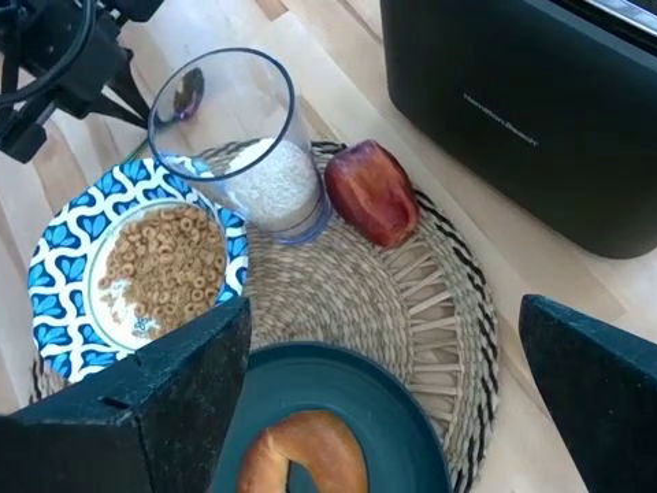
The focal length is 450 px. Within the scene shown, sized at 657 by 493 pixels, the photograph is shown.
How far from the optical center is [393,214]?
319mm

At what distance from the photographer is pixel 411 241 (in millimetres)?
358

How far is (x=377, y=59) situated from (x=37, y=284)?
35.4 centimetres

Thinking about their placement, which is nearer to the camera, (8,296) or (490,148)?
(490,148)

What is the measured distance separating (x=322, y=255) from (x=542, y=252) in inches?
6.87

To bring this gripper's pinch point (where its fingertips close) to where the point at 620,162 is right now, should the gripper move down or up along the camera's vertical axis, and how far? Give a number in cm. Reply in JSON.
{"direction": "up", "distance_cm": 6.1}

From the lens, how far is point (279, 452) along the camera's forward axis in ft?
1.024

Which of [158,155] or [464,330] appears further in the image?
[464,330]

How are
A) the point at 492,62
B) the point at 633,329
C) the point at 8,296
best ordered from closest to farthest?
1. the point at 492,62
2. the point at 633,329
3. the point at 8,296

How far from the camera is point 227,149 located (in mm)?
325

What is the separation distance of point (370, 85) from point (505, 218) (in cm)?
17.7

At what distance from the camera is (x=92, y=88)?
0.344 m

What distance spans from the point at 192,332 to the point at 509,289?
29.6 cm

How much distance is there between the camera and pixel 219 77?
0.278 m

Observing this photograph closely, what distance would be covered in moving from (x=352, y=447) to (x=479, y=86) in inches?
9.89

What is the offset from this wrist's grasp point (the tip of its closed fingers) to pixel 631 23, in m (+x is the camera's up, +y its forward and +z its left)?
(0.114, 0.074, -0.115)

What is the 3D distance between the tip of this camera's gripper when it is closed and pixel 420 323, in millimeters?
239

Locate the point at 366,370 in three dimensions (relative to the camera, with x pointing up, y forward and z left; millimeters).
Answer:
(-86, 310, -27)

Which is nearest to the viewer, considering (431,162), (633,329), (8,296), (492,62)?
(492,62)

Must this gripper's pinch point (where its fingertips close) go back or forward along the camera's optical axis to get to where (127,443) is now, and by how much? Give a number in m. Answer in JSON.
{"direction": "back", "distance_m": 0.049}

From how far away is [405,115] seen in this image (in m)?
0.379

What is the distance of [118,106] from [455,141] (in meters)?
0.294

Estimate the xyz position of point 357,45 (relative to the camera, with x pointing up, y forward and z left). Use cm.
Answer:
(19.7, 43.3, -2.9)

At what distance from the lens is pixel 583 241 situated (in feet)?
1.007

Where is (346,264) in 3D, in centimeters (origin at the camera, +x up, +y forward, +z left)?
(-1.5, 36.5, -1.6)

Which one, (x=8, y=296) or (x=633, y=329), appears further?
(x=8, y=296)

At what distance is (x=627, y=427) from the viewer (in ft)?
0.226
